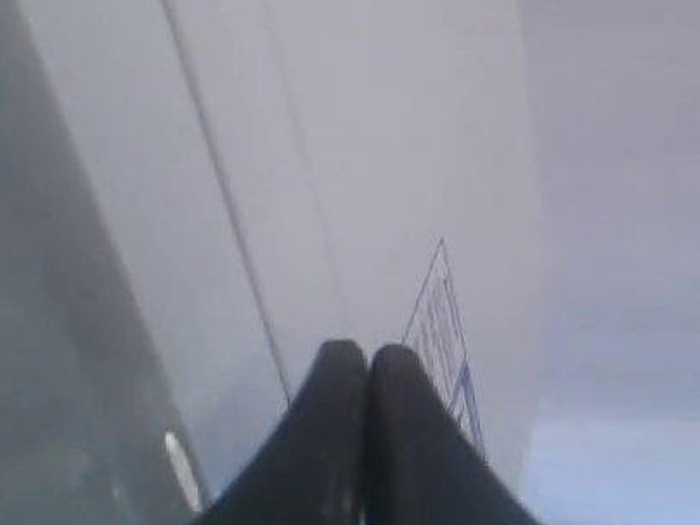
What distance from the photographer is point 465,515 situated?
7.9 centimetres

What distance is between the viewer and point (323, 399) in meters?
0.100

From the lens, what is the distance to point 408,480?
0.283 feet

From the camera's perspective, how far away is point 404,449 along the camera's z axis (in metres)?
0.091

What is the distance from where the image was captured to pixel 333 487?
8.3cm

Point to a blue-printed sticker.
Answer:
(442, 324)

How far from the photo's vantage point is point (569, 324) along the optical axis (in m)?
0.595

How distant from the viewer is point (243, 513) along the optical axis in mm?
78

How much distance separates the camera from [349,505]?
0.083m
